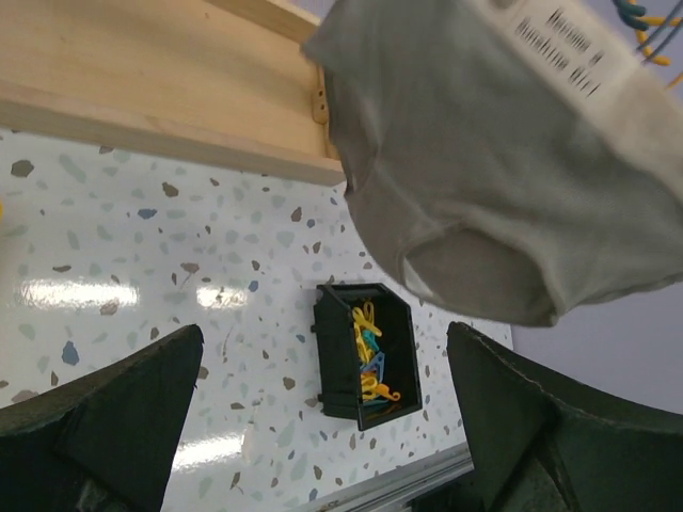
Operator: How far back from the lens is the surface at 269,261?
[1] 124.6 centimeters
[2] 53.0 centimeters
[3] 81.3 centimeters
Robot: [2]
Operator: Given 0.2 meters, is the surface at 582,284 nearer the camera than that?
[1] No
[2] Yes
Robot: [1]
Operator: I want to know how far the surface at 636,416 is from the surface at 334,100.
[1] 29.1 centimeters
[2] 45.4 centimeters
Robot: [1]
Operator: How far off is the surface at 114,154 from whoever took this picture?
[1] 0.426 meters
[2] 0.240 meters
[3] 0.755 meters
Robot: [1]
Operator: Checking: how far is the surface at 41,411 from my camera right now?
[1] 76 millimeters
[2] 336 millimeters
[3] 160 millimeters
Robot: [1]
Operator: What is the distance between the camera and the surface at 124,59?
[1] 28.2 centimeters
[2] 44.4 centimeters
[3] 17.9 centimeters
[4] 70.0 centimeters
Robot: [2]
